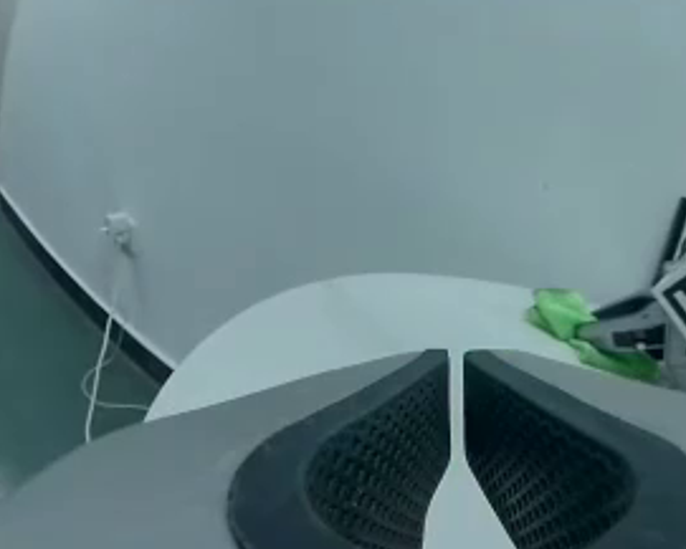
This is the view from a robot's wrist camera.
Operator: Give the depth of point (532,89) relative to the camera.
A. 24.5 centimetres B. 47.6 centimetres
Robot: B.
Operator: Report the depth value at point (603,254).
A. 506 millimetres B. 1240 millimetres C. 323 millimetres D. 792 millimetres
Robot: A.
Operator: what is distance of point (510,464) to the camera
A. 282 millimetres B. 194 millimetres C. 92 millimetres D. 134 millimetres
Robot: C.
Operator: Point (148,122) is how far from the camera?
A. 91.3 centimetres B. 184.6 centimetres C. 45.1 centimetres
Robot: A.
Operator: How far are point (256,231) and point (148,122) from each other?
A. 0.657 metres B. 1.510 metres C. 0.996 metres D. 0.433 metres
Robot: D.
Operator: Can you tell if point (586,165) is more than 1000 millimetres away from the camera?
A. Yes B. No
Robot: B.
